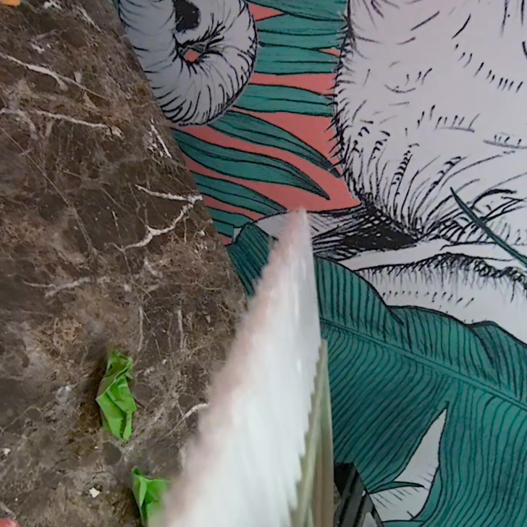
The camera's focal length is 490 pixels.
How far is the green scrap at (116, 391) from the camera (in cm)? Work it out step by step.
Real size ≈ 6.4 cm
Edges: (116, 351), (116, 437)
Size in the image = 437 − 351 = 86 px
Distance = focal length × real size / size in the image = 490 × 6.4 / 86 = 36.5 cm
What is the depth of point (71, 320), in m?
0.374
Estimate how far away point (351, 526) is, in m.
0.645
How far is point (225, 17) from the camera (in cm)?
61.1
